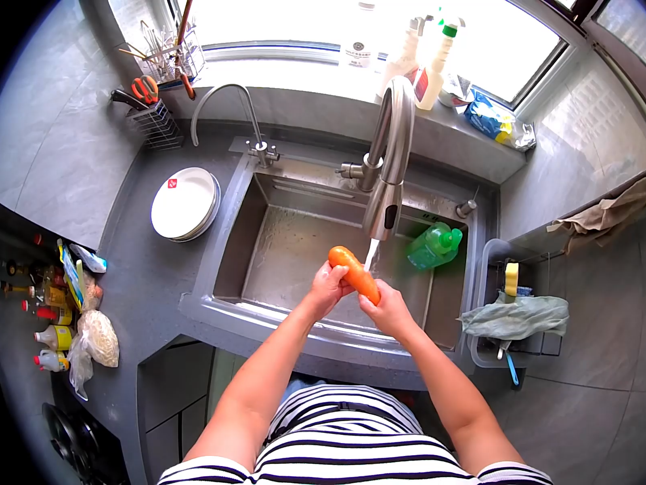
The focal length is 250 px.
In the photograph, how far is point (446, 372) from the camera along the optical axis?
320mm

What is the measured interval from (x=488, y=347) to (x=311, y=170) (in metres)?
0.673

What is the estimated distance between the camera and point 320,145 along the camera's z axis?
679mm

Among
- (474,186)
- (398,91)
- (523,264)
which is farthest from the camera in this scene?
(474,186)

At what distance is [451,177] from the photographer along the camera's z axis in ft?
2.142

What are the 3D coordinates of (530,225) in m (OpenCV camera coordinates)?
(0.497, -0.048, 0.447)

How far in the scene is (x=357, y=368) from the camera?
20.82 inches

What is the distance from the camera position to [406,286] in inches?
41.02

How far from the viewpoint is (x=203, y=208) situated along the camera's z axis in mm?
572

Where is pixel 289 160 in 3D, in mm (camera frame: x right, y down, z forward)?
(-101, -239, 693)

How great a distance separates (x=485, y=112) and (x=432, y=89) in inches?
6.77

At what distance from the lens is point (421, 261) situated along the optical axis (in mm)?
728

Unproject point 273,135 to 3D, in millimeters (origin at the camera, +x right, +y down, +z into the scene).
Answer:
(-153, -320, 694)

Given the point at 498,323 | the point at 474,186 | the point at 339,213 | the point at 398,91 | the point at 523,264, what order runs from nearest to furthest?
the point at 398,91, the point at 498,323, the point at 523,264, the point at 474,186, the point at 339,213

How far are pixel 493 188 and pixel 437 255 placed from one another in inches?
11.59

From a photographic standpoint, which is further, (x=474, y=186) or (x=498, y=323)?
(x=474, y=186)

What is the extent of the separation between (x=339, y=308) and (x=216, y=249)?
1.324 feet

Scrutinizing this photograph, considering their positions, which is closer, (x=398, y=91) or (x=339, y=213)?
(x=398, y=91)

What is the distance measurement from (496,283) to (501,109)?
484 millimetres

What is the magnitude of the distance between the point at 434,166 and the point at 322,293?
49.2 centimetres

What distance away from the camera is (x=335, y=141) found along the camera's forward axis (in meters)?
0.666

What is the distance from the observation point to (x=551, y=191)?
38.0 centimetres
